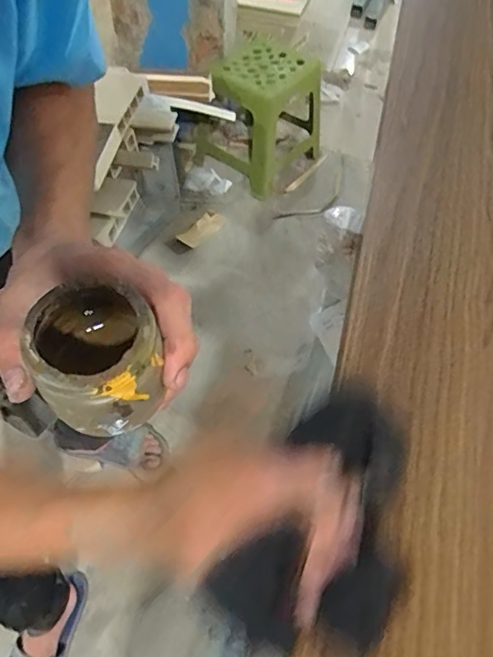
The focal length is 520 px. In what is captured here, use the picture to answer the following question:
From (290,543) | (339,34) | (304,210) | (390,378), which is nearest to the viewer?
(290,543)

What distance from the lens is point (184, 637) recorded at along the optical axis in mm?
971

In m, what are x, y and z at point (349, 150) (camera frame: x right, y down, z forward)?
(0.395, -0.682, 1.988)

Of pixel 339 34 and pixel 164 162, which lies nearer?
pixel 164 162

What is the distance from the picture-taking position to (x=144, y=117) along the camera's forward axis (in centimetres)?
127.9

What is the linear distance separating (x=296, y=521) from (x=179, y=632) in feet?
2.83

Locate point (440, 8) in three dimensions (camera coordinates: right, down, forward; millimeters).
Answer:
(243, -400, 650)

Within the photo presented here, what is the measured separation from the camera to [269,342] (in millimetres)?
1412

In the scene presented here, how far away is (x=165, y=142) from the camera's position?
1289mm

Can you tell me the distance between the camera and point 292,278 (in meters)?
1.53

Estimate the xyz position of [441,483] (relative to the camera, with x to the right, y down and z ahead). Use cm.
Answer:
(11.6, 9.2, 30.9)

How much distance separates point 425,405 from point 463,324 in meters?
0.08

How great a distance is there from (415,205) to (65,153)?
0.28m

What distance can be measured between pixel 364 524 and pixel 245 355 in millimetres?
1094

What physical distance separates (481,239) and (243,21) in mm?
1593

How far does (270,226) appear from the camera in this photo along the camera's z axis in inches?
64.16

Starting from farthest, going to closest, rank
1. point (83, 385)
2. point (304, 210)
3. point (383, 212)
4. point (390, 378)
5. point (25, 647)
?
point (304, 210) → point (25, 647) → point (383, 212) → point (390, 378) → point (83, 385)

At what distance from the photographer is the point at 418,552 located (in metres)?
0.28

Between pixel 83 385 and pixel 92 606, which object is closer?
pixel 83 385

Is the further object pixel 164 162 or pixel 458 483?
pixel 164 162

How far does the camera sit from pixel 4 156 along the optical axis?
0.37 meters

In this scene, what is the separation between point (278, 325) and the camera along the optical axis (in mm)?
1444

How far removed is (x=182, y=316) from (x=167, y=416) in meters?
1.01
